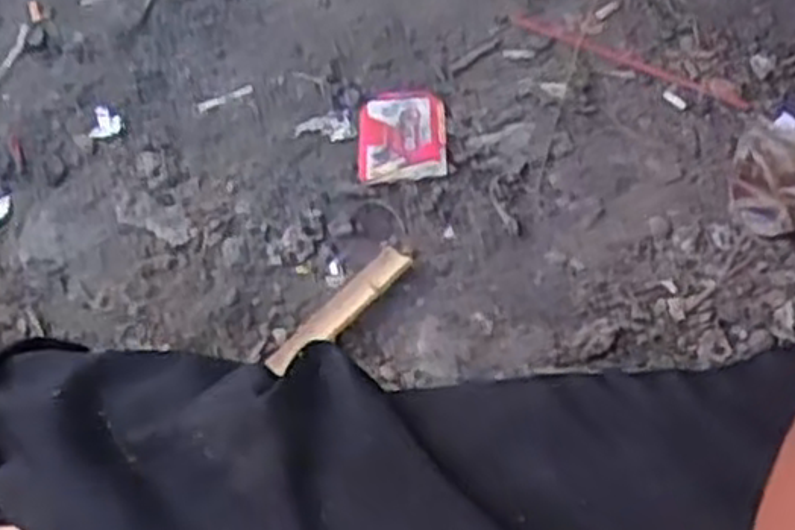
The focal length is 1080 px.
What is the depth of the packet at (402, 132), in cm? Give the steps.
Endpoints: (401, 92), (401, 181)
Physical span ~ 7.9 cm
Span in the image = 181 - 92 = 89 px
Depth = focal length * physical span / span in the image = 1080 * 7.9 / 89 = 95.9 cm
